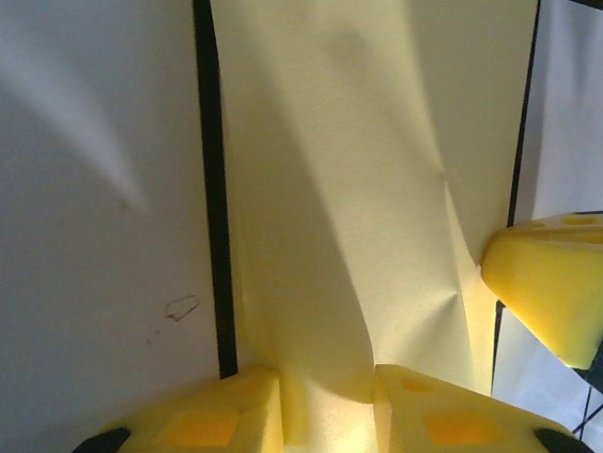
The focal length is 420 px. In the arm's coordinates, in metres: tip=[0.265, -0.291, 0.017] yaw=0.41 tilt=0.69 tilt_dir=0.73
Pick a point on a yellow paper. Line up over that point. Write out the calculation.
Yellow paper: pixel (373, 85)
Where the gripper would land: (310, 369)
Error right in the image ≈ 0.017 m
Error up in the image ≈ 0.064 m
Image right, in the arm's axes = (cos(yaw), sin(yaw)) = (cos(0.41), sin(0.41)) = (0.917, 0.399)
Image up, in the arm's axes = (-sin(yaw), cos(yaw)) = (-0.399, 0.917)
Move = error right * image right + error up * image up = 0.017 * (0.917, 0.399) + 0.064 * (-0.399, 0.917) = (-0.010, 0.065) m
Goal = tip + move = (0.265, -0.291) + (-0.010, 0.065) = (0.255, -0.226) m
Length of the move = sqrt((-0.010)^2 + 0.065^2) = 0.066 m
Lined up before the move (within 0.02 m)? 0.066 >= 0.02, so no
